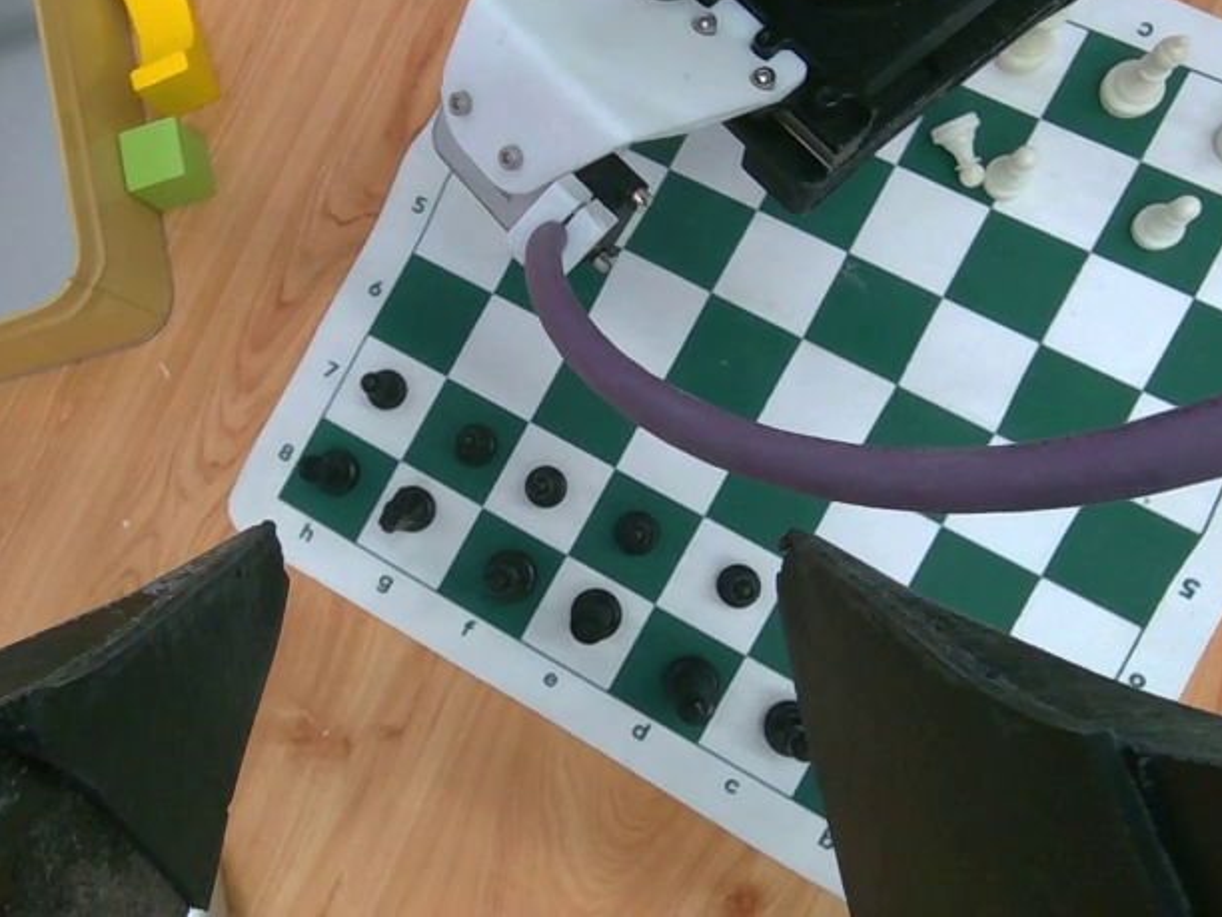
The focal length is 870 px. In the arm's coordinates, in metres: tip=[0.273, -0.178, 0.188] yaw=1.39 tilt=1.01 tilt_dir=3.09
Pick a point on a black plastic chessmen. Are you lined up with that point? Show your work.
Black plastic chessmen: at (596, 612)
Where the gripper would land if it went straight down: (622, 543)
Gap right in the image ≈ -0.010 m
Gap up in the image ≈ -0.025 m
Image right, in the arm's axes = (cos(yaw), sin(yaw)) = (cos(1.39), sin(1.39)) = (0.180, 0.984)
Image up, in the arm's axes = (-sin(yaw), cos(yaw)) = (-0.984, 0.180)
Move = gap right × image right + gap up × image up = -0.010 × (0.180, 0.984) + (-0.025) × (-0.984, 0.180) = (0.023, -0.014) m
New position = tip + move = (0.273, -0.178) + (0.023, -0.014) = (0.296, -0.192) m
Distance to move = √(0.023² + (-0.014)²) = 0.027 m
Lined up (within 0.02 m)? 0.027 ≥ 0.02, so no
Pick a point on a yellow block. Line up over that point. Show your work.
Yellow block: at (172, 78)
Where the gripper would land if it went straight down: (622, 543)
Gap right in the image ≈ -0.177 m
Gap up in the image ≈ 0.179 m
Image right, in the arm's axes = (cos(yaw), sin(yaw)) = (cos(1.39), sin(1.39)) = (0.180, 0.984)
Image up, in the arm's axes = (-sin(yaw), cos(yaw)) = (-0.984, 0.180)
Move = gap right × image right + gap up × image up = -0.177 × (0.180, 0.984) + 0.179 × (-0.984, 0.180) = (-0.208, -0.142) m
New position = tip + move = (0.273, -0.178) + (-0.208, -0.142) = (0.065, -0.320) m
Distance to move = √((-0.208)² + (-0.142)²) = 0.252 m
Lined up to begin with (within 0.02 m)? 0.252 ≥ 0.02, so no
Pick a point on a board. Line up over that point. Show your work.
Board: at (919, 316)
Where the gripper would land if it went straight down: (622, 543)
Gap right in the image ≈ 0.106 m
Gap up in the image ≈ 0.082 m
Image right, in the arm's axes = (cos(yaw), sin(yaw)) = (cos(1.39), sin(1.39)) = (0.180, 0.984)
Image up, in the arm's axes = (-sin(yaw), cos(yaw)) = (-0.984, 0.180)
Move = gap right × image right + gap up × image up = 0.106 × (0.180, 0.984) + 0.082 × (-0.984, 0.180) = (-0.062, 0.119) m
New position = tip + move = (0.273, -0.178) + (-0.062, 0.119) = (0.211, -0.059) m
Distance to move = √((-0.062)² + 0.119²) = 0.134 m
Lined up to begin with (within 0.02 m)? 0.134 ≥ 0.02, so no
